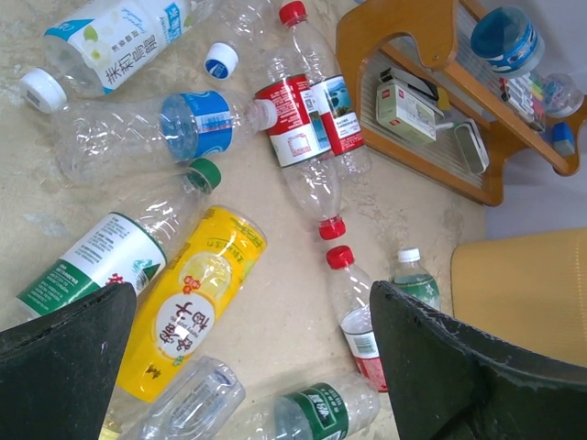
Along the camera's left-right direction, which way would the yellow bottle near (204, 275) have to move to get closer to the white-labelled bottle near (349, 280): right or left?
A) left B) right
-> B
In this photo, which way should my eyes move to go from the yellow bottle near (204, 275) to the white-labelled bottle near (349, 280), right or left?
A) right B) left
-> A
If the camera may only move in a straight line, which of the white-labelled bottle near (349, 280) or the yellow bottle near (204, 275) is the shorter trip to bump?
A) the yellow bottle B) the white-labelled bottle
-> A
